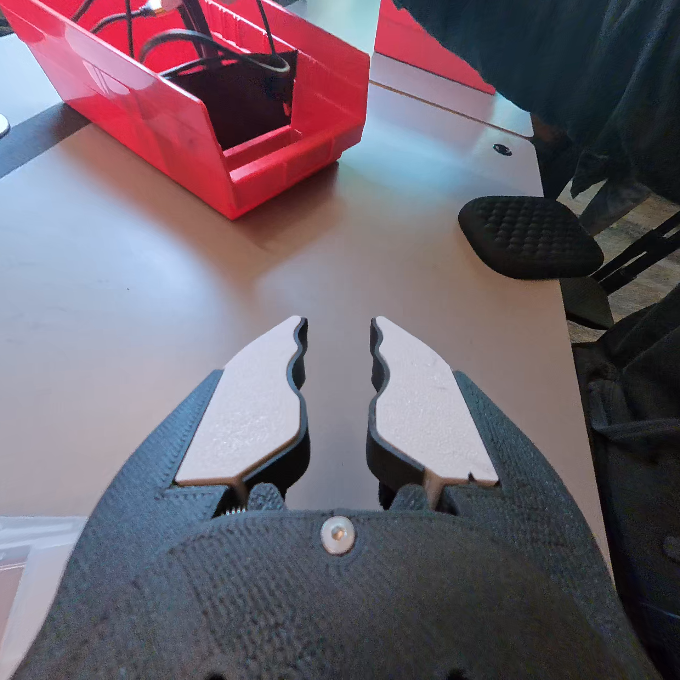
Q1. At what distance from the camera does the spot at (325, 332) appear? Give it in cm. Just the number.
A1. 24.4

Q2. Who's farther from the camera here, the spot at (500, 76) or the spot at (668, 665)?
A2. spot at (500, 76)

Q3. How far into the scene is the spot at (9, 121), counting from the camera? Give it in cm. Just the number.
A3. 29.4

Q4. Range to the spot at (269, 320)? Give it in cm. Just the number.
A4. 23.9

